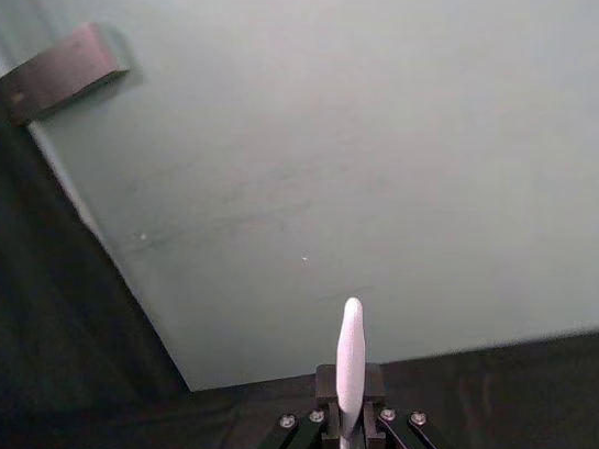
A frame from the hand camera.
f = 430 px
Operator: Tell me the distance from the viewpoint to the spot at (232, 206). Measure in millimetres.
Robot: Maybe 834 mm.
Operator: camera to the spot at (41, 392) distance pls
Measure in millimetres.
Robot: 875 mm.
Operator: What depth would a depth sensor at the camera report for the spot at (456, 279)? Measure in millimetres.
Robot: Somewhere near 762 mm.
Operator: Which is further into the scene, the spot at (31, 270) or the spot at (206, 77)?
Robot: The spot at (31, 270) is the more distant one.
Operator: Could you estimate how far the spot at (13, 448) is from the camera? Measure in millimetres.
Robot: Close to 674 mm.
